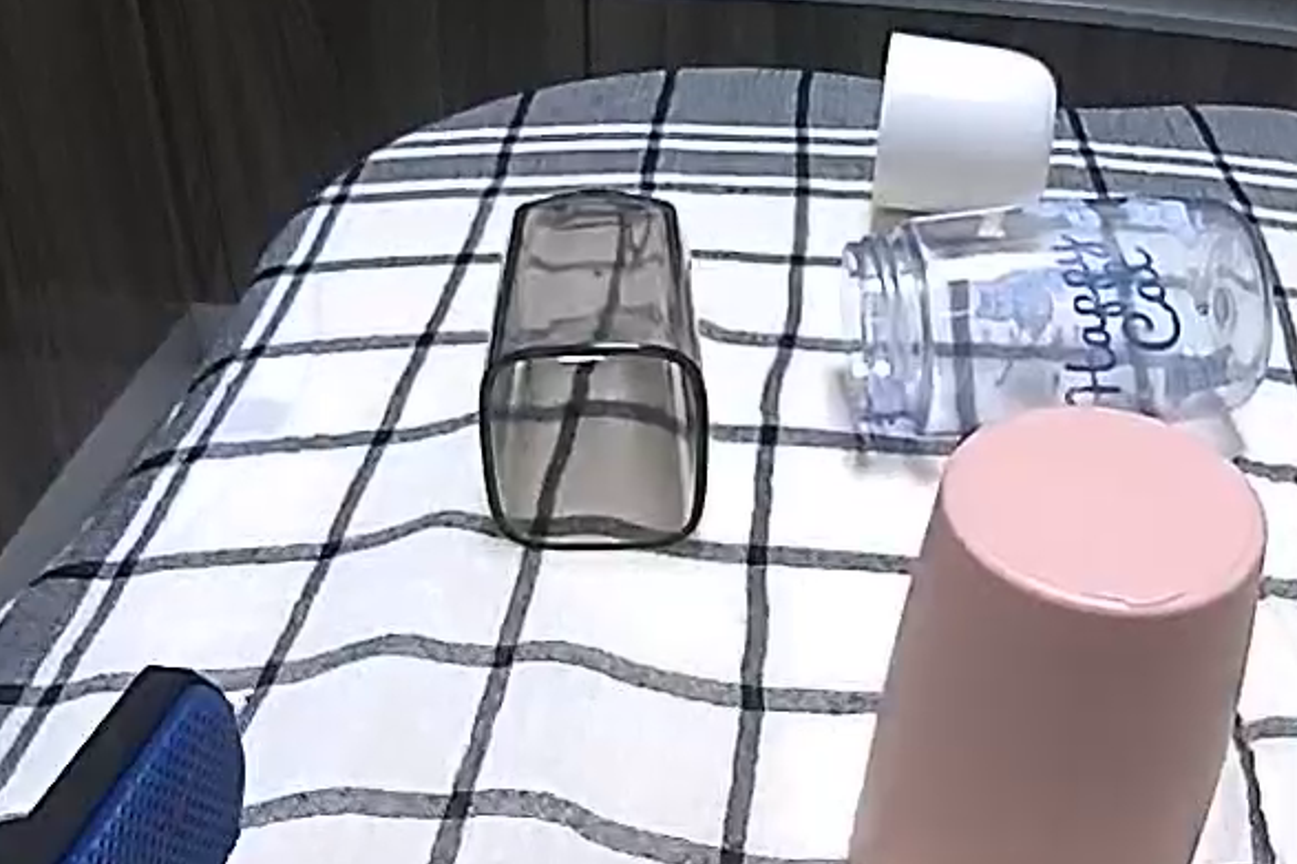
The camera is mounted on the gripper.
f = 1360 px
Operator: Suppose a robot drags the pink cup @ 1057,706 a little to the right. Relative to the image, is that away from the centre or toward the centre?
Robot: Away from the centre.
Operator: If I poke the left side of the pink cup @ 1057,706, as seen in the image, does it move closer to the smoky square tumbler?
Robot: No.
Operator: Using screen coordinates where y increases downward, is the dy needed to move a cursor from the smoky square tumbler to the pink cup @ 1057,706 positive or negative?
Robot: Positive.
Operator: If a strip of tape covers one side edge of the picture far enough to hide the white cup @ 962,120 but not the smoky square tumbler, which edge is it on: right or left?
Robot: Right.
Operator: Someone says the smoky square tumbler is farther from the camera than the pink cup @ 1057,706. Are they right?
Robot: Yes.
Operator: Which fits the blank to make this true, farther from or closer to: 'the smoky square tumbler is ___ the camera than the pink cup @ 1057,706'?
Robot: Farther from.
